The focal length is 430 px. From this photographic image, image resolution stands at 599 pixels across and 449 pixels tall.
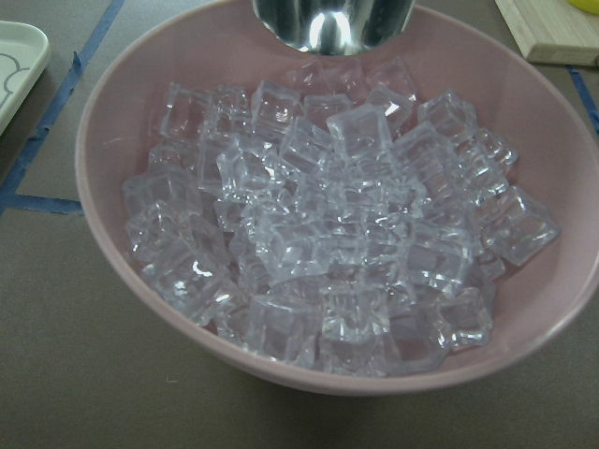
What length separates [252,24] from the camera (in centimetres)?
22.2

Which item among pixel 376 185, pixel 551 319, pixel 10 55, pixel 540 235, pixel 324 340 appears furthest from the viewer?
pixel 10 55

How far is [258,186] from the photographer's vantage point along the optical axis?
0.638ft

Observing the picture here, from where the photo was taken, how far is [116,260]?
128mm

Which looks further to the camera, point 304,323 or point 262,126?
point 262,126

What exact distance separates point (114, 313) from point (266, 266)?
0.095 m

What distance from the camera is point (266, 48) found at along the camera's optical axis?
0.231m

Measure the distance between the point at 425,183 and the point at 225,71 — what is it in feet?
0.385

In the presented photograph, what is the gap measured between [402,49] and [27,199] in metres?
0.230

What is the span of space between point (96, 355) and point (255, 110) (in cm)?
14.3

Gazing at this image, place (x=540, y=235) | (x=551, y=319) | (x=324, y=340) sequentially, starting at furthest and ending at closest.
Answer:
(x=540, y=235)
(x=324, y=340)
(x=551, y=319)

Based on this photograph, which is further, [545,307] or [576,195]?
[576,195]

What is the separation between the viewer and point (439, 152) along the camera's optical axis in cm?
21.3

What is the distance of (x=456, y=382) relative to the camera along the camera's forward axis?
0.388ft

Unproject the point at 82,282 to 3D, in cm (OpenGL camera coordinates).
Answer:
(-11.3, -3.0, -22.7)

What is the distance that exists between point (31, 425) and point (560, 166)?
25.6 cm

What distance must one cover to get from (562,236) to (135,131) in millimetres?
183

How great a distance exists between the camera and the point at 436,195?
203 mm

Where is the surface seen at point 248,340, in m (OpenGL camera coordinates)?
(-0.018, -0.041, -0.154)

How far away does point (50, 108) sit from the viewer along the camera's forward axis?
0.970 ft

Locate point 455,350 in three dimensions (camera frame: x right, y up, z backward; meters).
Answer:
(0.059, -0.047, -0.164)

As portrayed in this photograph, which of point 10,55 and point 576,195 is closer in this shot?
point 576,195

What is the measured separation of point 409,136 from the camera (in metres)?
0.220
